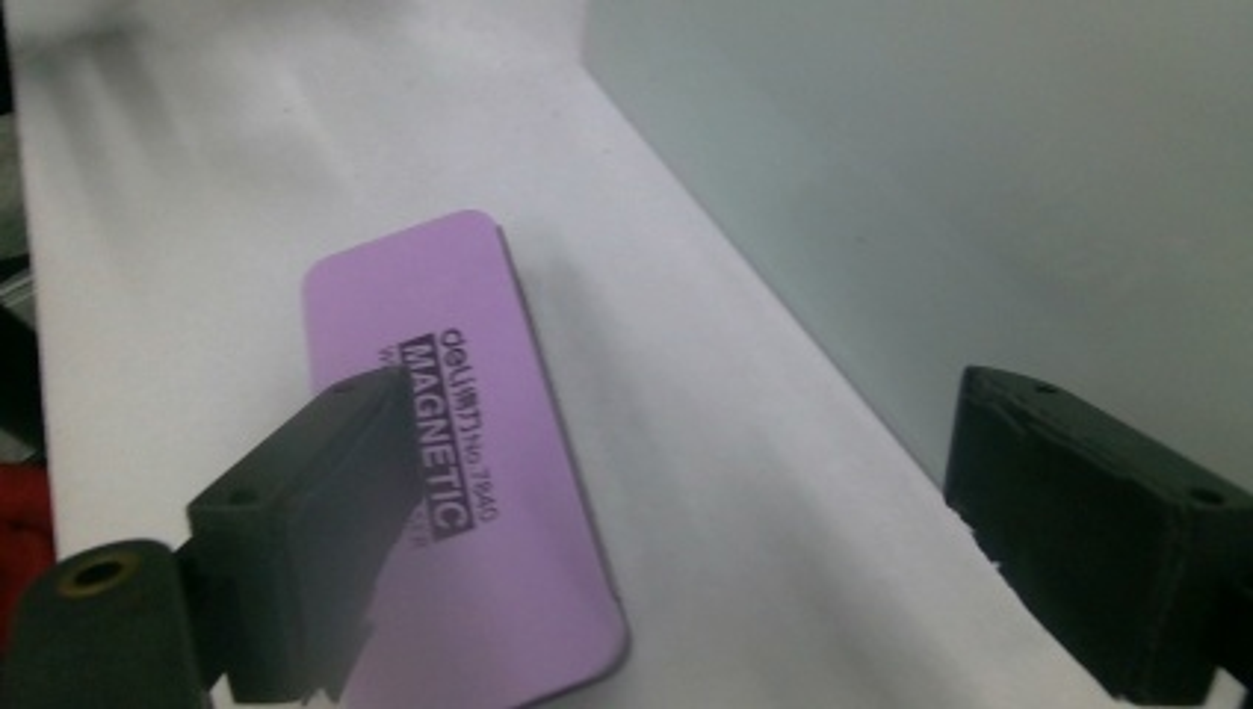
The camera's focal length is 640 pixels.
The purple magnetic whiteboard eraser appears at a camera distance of 117 millimetres.
